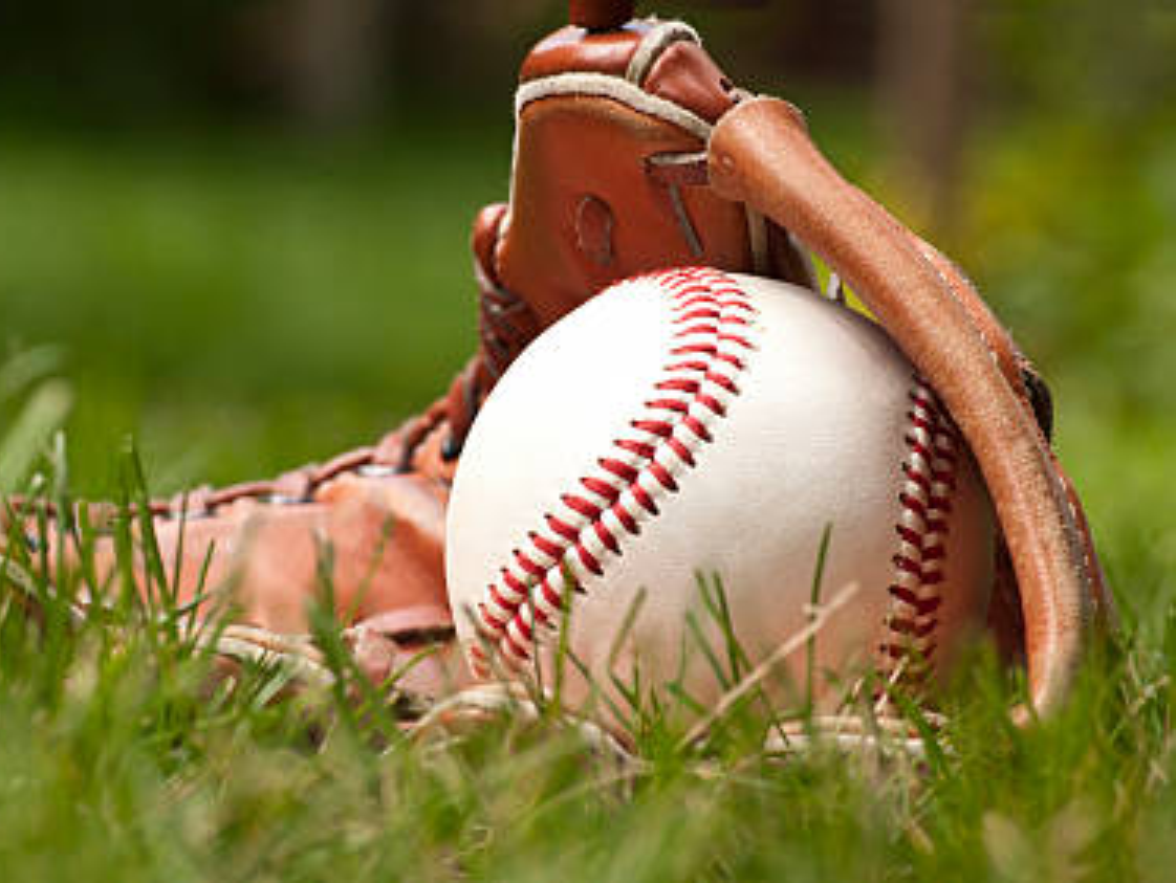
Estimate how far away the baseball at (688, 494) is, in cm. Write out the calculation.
Edge pixels: (445, 508), (992, 508)
Physical size ≈ 6.7 cm
Size in pixels = 992 - 445 = 547 px
Focal length ≈ 13530 px
Distance from the camera = focal length * physical size / size in pixels = 13530 * 6.7 / 547 = 165.7 cm
